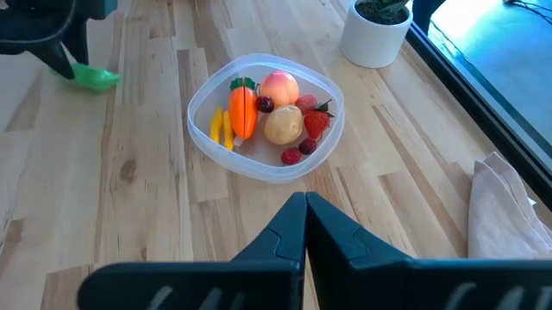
> From where this photo was taken, how far away is the surface at x=403, y=246?
12.0 in.
> Depth to the surface at x=391, y=94, please.
17.7 in.
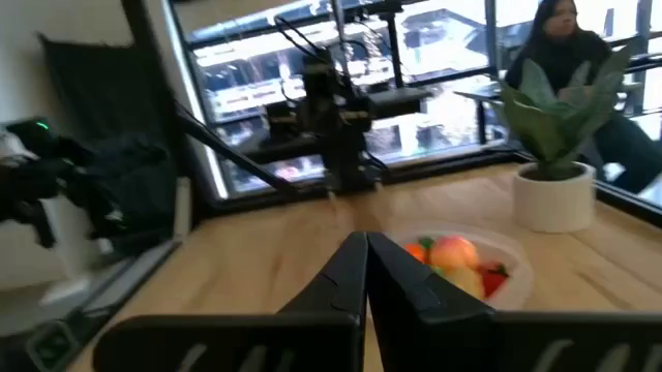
> From where this photo was taken, how far away is the surface at x=477, y=129?
94.1 in.
> Depth to the surface at x=147, y=140, please.
27.7 in.
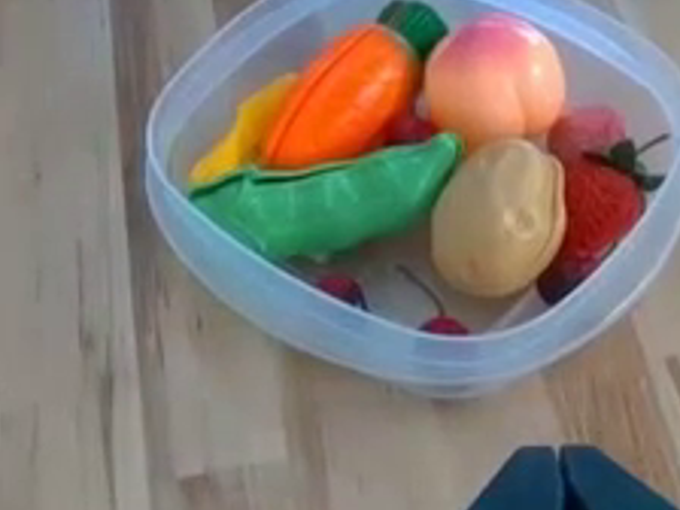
> From where this photo was taken, how far away is the surface at x=56, y=153?
16.0 in.
> Depth to the surface at x=207, y=274, please.
13.6 in.
